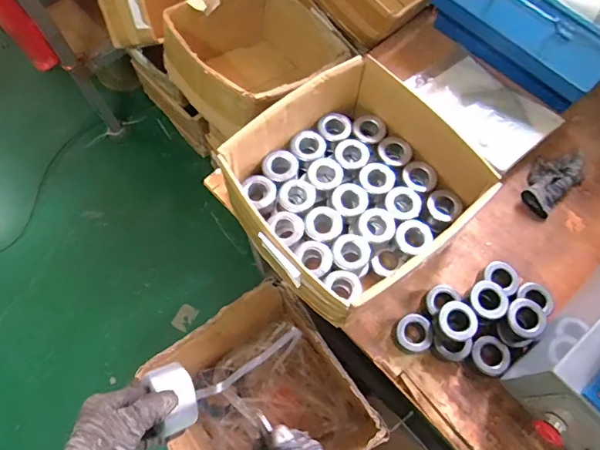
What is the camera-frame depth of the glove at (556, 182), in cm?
82.9
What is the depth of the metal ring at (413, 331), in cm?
71.8
